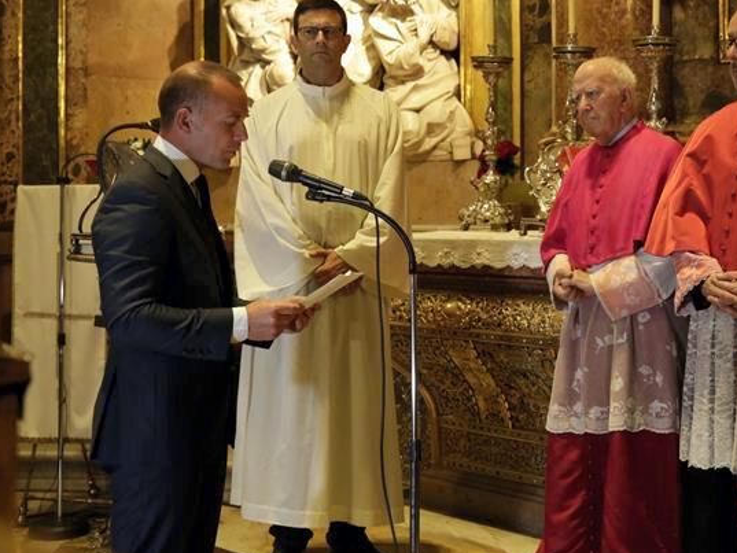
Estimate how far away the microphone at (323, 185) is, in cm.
317.4
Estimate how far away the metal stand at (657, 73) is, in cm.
516.8
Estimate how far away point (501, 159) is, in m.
6.375
